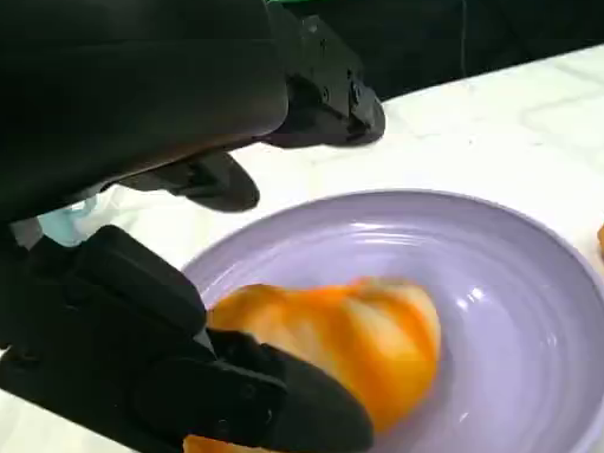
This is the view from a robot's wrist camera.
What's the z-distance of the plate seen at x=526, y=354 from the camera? The camera is 18.0 centimetres from the plate seen at x=526, y=354.
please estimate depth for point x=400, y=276 Looks like 23.7 centimetres.
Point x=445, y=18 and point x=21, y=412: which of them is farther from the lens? Point x=445, y=18, I'd say.
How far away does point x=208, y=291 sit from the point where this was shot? About 24.8 centimetres.
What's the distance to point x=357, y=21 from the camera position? 67.5 centimetres from the camera.
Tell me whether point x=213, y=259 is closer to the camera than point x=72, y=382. no
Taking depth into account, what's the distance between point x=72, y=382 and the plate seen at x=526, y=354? Roughly 16.4 centimetres in a straight line.
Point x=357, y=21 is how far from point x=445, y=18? That's roughly 12.5 centimetres.
